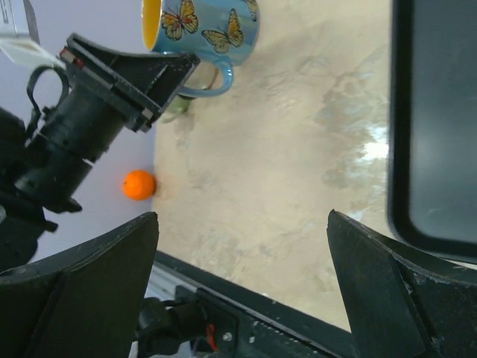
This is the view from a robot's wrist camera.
1. How should I move, left or right, to get my gripper in line with the blue mug?
left
2. If the hand keeps moving straight where it points, how far until the fingertips are level with the blue mug? I need it in metres.
0.235 metres
